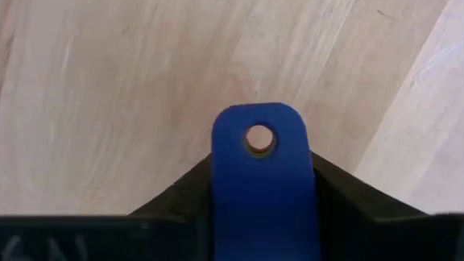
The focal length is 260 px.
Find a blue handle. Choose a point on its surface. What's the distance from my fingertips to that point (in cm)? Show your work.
Where the fingertips would meet: at (255, 160), depth ~ 10.9 cm
Blue handle: at (266, 225), depth ~ 7.4 cm
Forward = object depth - fingertip depth = 7.4 - 10.9 = -3.5 cm
Right of the fingertips ~ 0.0 cm
Down from the fingertips ~ 1.3 cm
Total distance = sqrt(forward**2 + right**2 + down**2) = sqrt((-3.5)**2 + 0.0**2 + 1.3**2) = 3.7 cm
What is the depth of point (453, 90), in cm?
14.7
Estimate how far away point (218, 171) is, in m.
0.08
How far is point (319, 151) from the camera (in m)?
0.15
